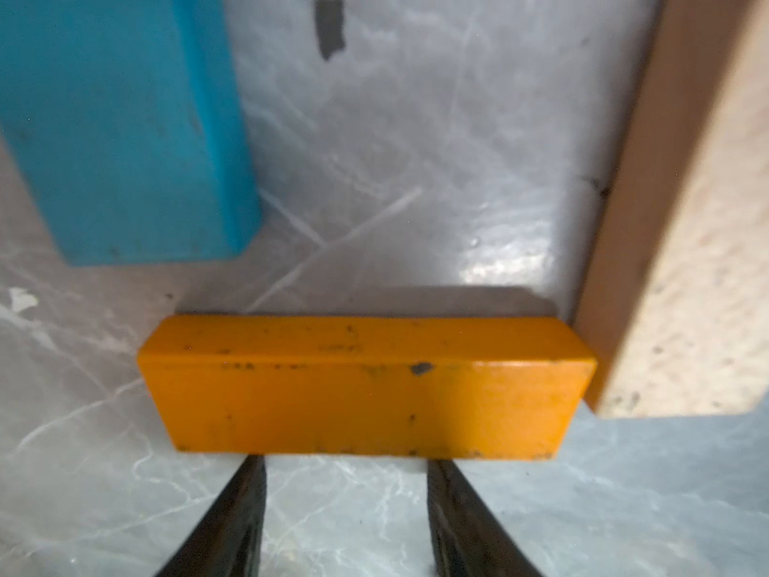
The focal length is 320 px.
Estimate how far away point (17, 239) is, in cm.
6.7
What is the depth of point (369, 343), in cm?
6.4
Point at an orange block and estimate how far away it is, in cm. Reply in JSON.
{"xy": [362, 394], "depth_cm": 6.4}
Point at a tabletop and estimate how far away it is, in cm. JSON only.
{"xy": [422, 175], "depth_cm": 5.8}
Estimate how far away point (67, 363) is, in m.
0.082
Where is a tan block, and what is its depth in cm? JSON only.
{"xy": [696, 249], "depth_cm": 4.9}
